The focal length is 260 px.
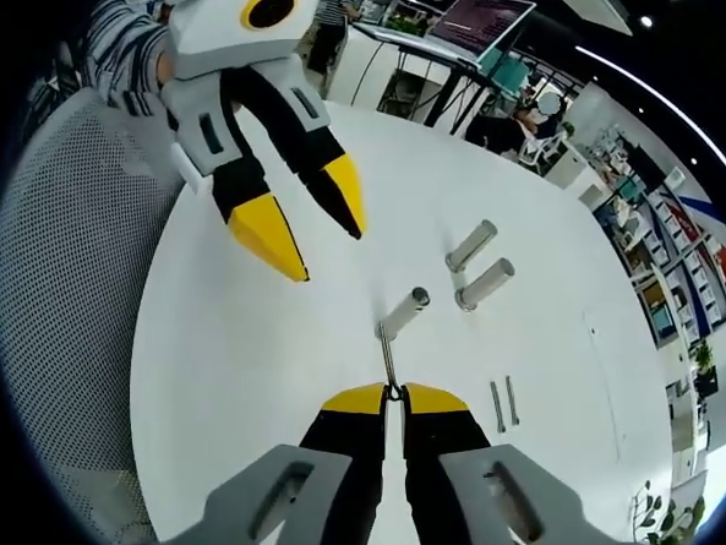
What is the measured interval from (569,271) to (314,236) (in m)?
0.45

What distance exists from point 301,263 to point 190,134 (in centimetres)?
8.7

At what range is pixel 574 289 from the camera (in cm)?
34.3

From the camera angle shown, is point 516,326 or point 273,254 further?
point 516,326

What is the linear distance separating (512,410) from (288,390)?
203 millimetres

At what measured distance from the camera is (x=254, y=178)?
0.11m

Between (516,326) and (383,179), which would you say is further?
(383,179)

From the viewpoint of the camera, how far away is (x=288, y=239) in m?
0.12

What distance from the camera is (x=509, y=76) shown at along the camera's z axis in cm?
107.5

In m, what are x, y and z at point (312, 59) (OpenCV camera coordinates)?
(-0.689, -2.655, 2.381)

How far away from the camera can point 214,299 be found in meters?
0.18

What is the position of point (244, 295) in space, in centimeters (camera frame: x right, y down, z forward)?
(-9.3, 1.8, 18.6)

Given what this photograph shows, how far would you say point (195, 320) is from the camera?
0.16 metres

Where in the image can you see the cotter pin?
(387, 359)

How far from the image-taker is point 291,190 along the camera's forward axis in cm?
26.0

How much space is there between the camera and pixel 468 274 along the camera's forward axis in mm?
271

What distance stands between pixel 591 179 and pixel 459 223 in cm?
340.3

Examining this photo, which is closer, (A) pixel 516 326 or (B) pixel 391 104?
(A) pixel 516 326
